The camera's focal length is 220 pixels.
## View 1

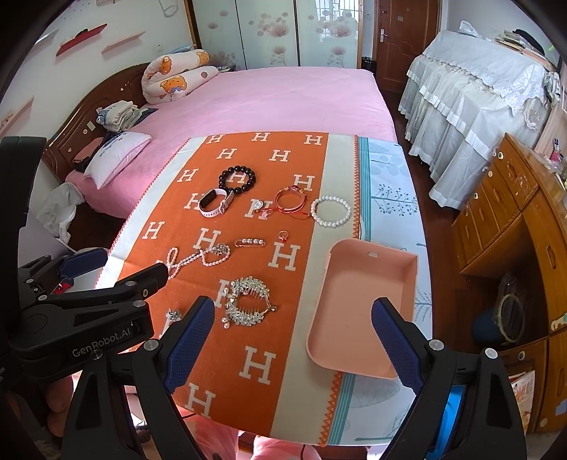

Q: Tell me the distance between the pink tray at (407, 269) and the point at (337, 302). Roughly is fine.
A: 5 inches.
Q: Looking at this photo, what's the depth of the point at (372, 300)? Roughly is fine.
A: 12 inches.
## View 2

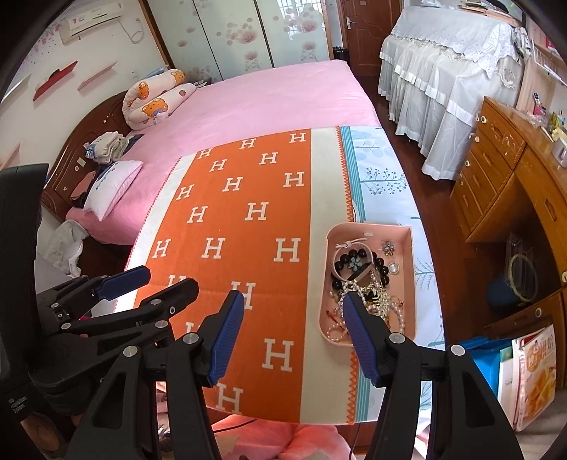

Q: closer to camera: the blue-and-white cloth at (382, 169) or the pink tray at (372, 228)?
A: The pink tray.
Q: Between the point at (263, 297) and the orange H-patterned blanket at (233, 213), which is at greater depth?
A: The orange H-patterned blanket at (233, 213).
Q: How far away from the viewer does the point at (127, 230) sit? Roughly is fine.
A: 35 inches.
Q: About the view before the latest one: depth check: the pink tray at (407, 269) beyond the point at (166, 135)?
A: No.
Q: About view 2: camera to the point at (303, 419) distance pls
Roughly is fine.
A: 9 inches.
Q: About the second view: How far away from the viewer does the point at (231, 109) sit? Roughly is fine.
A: 44 inches.
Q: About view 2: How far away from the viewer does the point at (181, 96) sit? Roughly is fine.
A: 60 inches.
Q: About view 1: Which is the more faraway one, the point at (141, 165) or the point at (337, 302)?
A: The point at (141, 165).
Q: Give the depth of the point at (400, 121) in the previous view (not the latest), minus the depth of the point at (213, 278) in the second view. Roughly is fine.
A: 60 inches.
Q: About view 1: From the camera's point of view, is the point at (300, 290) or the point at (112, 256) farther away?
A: The point at (112, 256).
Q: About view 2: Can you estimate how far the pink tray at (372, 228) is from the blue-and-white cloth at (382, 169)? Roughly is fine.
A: 8 inches.
